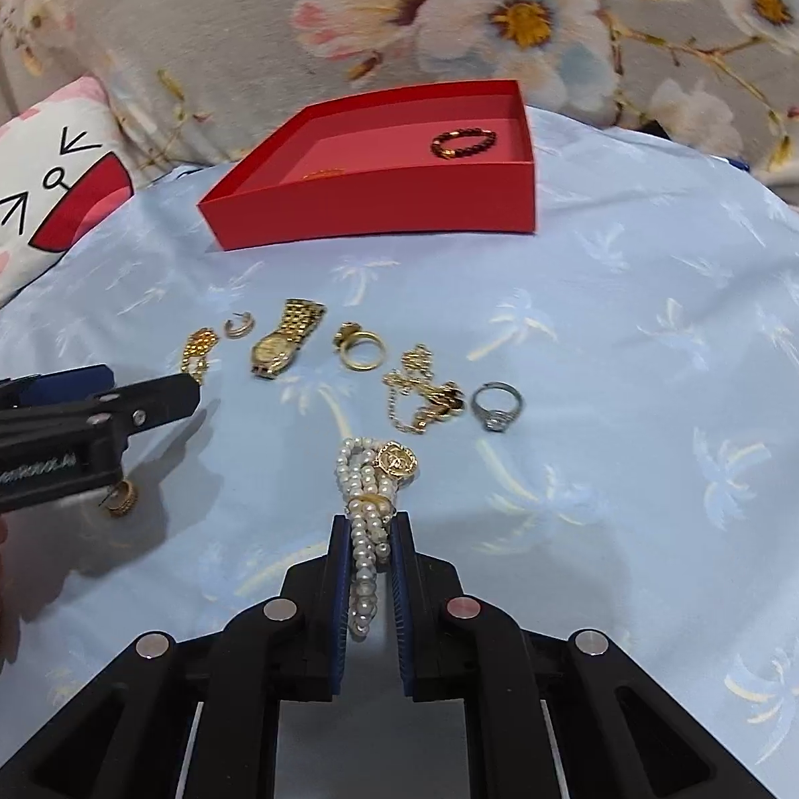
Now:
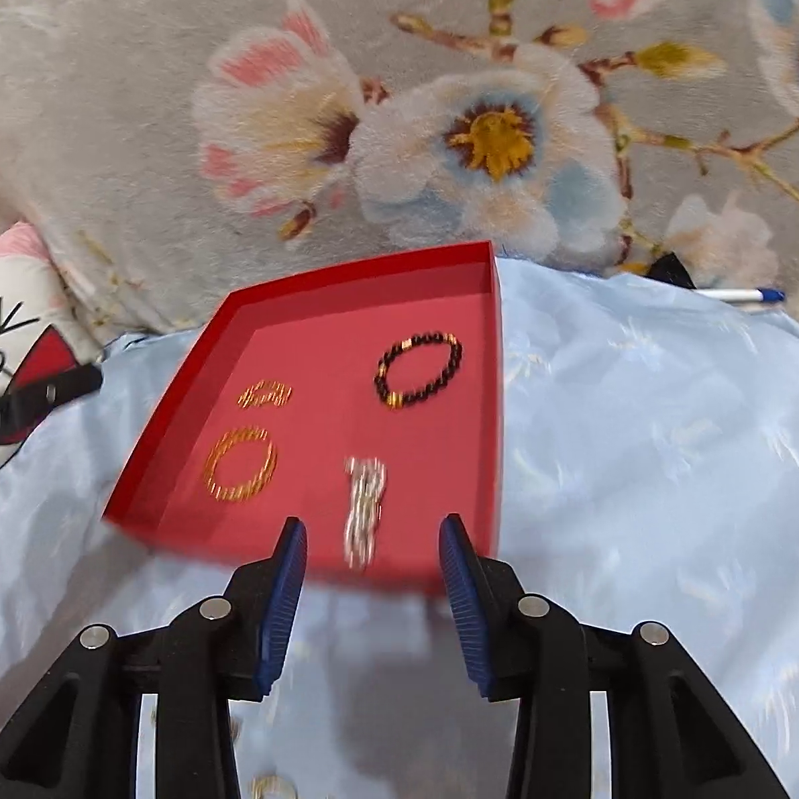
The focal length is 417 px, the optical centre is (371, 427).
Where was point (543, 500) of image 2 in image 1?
[562, 201]
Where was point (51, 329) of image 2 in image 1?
[112, 154]
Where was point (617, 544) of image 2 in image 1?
[620, 222]
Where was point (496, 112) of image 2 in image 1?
[526, 4]
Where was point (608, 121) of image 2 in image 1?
[605, 20]
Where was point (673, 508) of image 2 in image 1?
[658, 216]
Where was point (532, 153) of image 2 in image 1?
[550, 34]
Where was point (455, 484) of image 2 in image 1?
hidden
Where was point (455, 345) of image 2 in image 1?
[491, 134]
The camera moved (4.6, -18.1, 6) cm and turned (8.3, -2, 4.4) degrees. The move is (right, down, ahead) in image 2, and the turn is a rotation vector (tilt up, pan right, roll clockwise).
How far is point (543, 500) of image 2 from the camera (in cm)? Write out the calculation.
In image 1: (562, 201)
Lens distortion: too large to triangulate
Estimated depth ≈ 21.1 cm
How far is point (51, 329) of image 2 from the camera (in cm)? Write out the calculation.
In image 1: (112, 154)
Lens distortion: too large to triangulate
Estimated depth ≈ 45.6 cm
